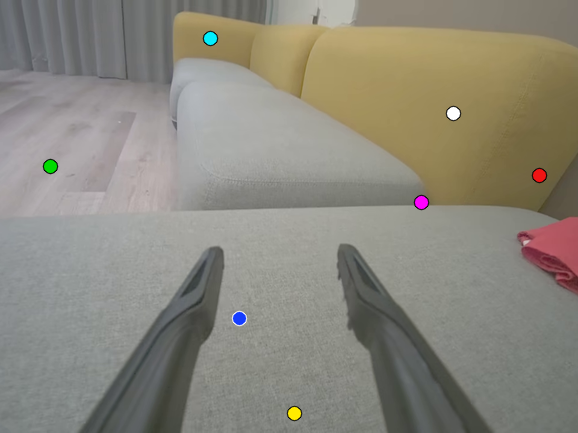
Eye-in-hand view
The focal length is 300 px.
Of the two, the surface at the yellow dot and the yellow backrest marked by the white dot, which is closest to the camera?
the surface at the yellow dot
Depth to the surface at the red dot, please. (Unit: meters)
That's 0.712 metres.
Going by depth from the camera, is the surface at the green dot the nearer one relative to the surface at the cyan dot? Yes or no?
yes
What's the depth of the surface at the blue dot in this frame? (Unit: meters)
Close to 0.214 metres.
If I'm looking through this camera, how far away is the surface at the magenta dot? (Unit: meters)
Somewhere near 0.728 metres.
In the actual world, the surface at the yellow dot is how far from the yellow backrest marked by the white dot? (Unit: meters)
About 0.769 metres, straight-line.
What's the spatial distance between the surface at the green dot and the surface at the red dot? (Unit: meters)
Around 1.646 metres.
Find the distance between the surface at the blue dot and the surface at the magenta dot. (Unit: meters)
I get 0.636 metres.
